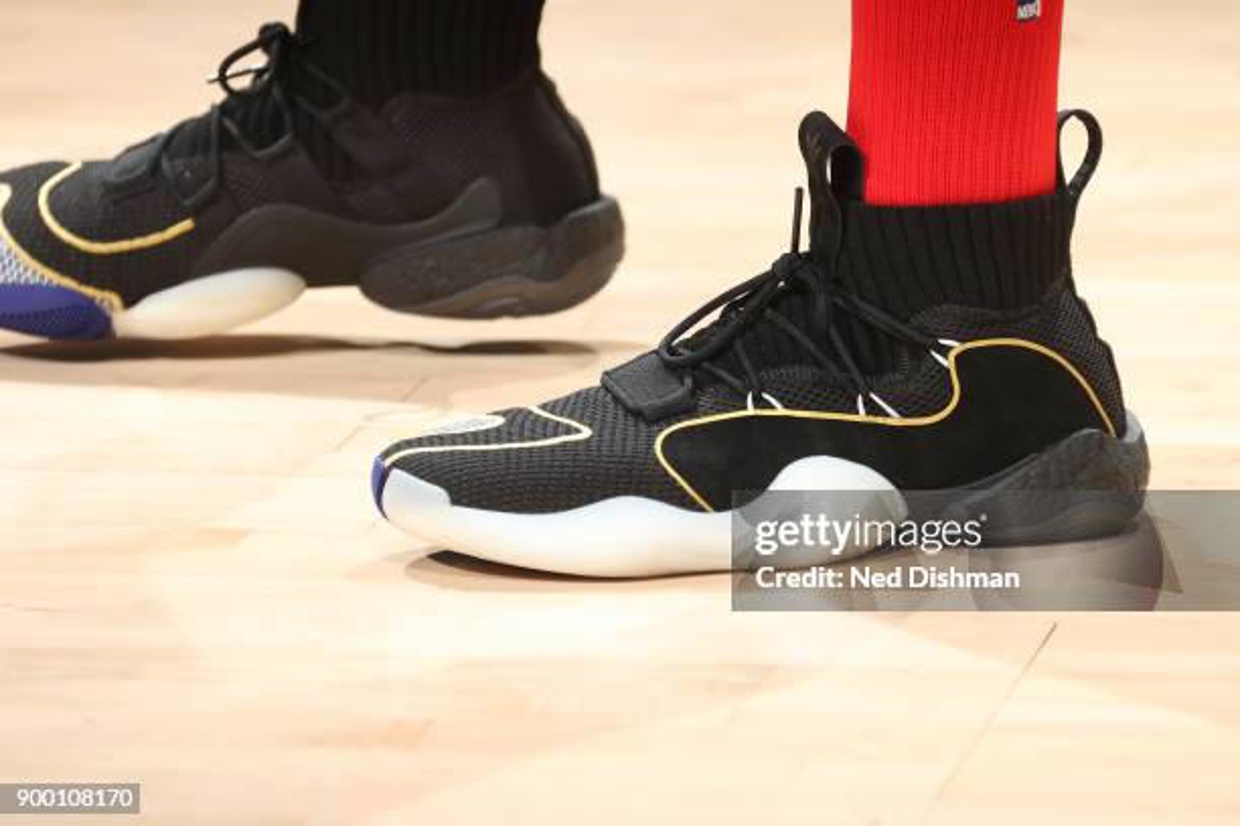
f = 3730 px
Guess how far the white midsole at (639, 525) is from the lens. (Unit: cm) 153.3
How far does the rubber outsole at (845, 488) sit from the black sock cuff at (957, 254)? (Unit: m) 0.108
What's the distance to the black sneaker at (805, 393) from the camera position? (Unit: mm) 1549
